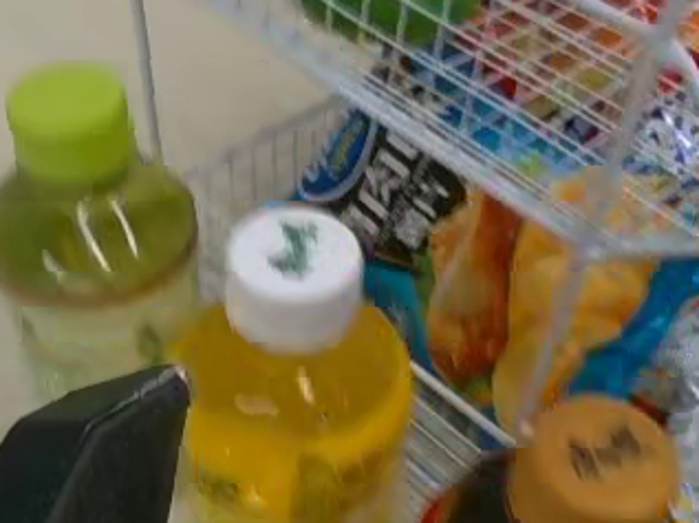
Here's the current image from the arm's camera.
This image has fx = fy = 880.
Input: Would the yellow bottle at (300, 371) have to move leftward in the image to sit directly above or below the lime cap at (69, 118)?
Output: Yes
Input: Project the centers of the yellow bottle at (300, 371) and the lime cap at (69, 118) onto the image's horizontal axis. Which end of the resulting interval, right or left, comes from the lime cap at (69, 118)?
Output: Left
